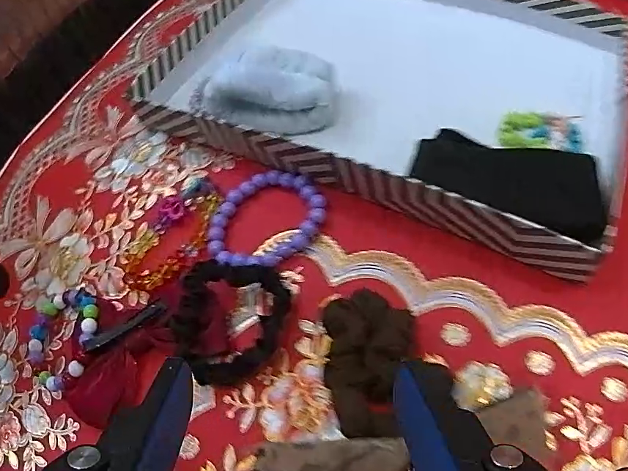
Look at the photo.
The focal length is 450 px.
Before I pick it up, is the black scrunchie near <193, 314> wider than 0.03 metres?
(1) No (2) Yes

(2)

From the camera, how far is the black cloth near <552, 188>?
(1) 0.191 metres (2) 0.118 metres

(1)

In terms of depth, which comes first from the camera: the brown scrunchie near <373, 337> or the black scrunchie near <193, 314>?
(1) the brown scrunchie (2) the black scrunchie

(1)

